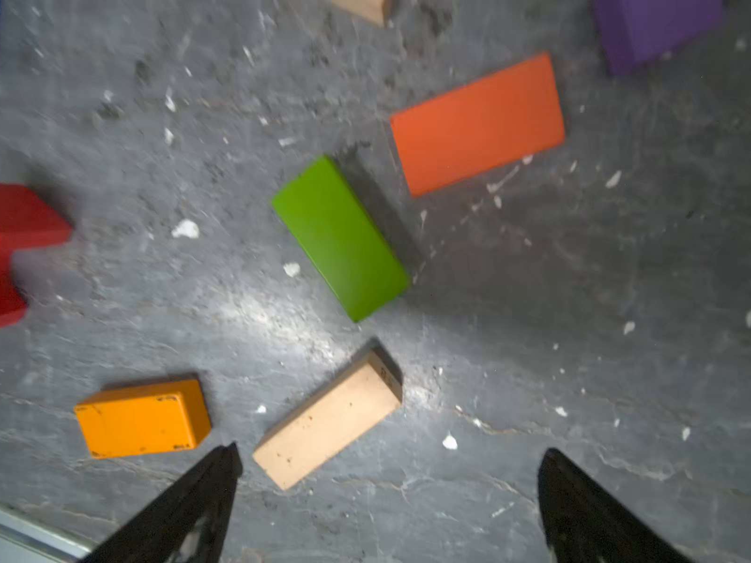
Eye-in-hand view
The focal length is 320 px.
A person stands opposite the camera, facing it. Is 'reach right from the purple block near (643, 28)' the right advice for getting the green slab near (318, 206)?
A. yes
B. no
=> A
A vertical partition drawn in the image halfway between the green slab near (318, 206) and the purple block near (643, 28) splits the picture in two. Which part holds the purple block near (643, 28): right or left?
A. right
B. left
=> A
